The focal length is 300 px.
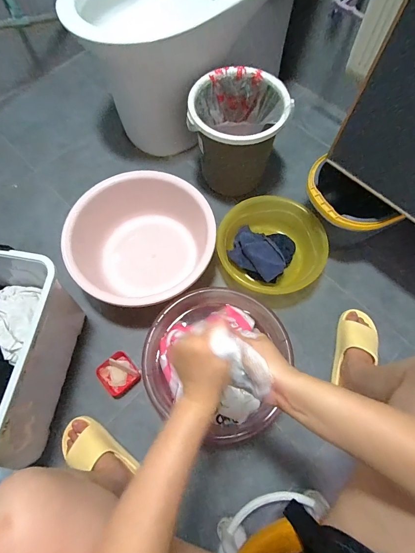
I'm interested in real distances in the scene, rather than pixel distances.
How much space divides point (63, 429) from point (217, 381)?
1.870 feet

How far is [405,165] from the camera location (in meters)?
0.637

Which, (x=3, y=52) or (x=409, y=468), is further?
(x=3, y=52)

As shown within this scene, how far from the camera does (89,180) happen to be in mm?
1019

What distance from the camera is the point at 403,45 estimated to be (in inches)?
20.70

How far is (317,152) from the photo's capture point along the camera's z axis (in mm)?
1056

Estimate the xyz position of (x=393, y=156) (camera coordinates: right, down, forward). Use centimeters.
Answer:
(39.5, -25.3, 64.4)

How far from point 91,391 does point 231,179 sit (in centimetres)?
73.4

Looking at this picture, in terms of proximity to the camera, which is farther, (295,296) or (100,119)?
(100,119)

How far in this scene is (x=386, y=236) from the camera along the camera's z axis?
0.861 m

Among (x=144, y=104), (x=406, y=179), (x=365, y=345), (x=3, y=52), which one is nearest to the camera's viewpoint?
(x=406, y=179)

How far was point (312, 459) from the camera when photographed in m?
0.677

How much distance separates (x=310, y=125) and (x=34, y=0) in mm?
1030

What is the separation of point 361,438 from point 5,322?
0.659m

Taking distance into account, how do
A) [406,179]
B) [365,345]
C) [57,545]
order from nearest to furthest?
[57,545], [406,179], [365,345]

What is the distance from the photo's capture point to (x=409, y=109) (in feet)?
1.892

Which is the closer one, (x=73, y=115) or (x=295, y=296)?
(x=295, y=296)

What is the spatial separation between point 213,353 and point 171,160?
0.854 m

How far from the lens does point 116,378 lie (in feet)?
2.502

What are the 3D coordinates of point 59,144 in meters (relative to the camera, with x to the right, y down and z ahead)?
(-0.520, -0.463, 1.065)

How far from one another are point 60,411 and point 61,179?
0.730 m

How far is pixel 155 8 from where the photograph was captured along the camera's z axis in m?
0.788

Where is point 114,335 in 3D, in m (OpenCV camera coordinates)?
(-0.258, 0.165, 0.828)
